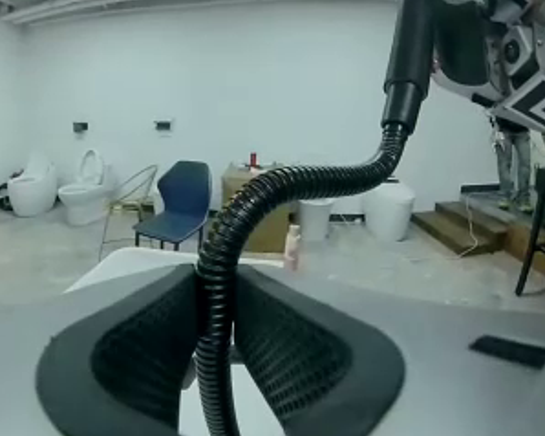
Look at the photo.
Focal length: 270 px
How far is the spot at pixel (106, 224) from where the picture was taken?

259.3 cm

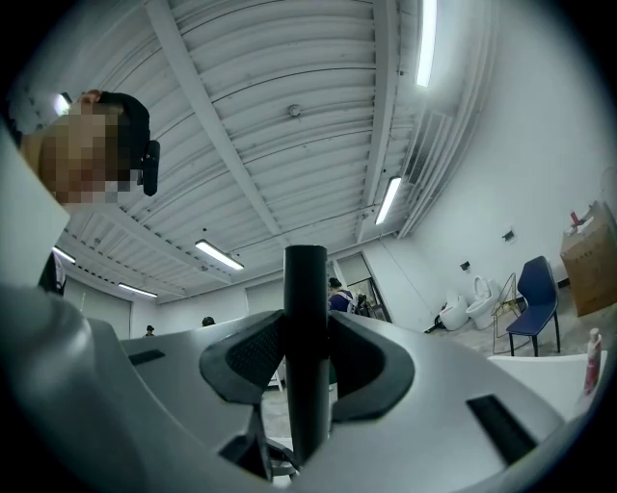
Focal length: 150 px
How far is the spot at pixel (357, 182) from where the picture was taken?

212.8 cm

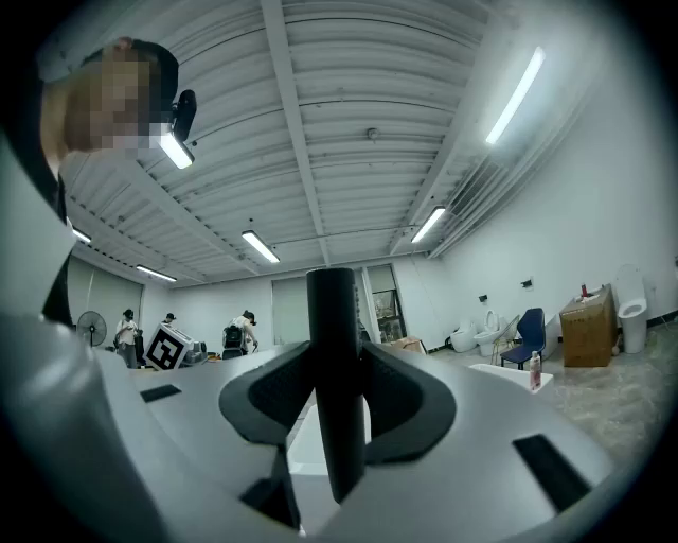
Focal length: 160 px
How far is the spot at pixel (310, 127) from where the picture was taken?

121.1 cm

